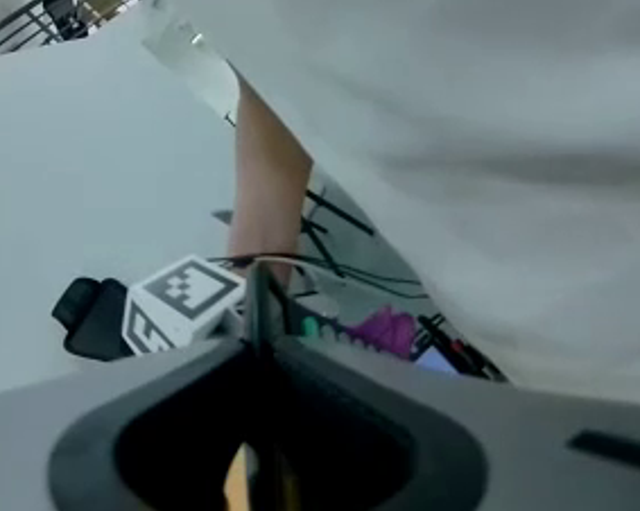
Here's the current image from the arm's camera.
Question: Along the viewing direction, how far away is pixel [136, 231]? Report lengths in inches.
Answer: Roughly 79.5in from the viewpoint.

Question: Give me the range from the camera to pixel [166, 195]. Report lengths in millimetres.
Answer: 2182mm or so.

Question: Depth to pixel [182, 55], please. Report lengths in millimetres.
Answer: 4672mm from the camera.

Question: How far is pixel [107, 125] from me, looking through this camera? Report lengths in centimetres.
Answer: Looks like 188.8cm.

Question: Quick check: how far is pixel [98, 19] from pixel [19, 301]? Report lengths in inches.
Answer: About 147.6in apart.

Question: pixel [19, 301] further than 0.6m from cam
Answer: yes

